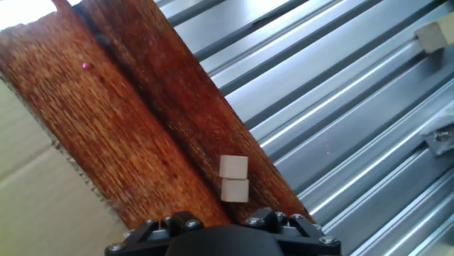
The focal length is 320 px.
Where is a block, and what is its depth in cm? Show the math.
Position in the image: (234, 163)
Endpoints: (220, 167), (247, 167)
Apparent size = 247 - 220 = 27 px
Physical size ≈ 2.3 cm
Depth = focal length * physical size / apparent size = 320 * 2.3 / 27 = 27.3 cm
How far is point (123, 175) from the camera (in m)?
0.265
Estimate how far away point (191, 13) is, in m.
0.285
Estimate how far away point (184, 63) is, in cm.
28.0
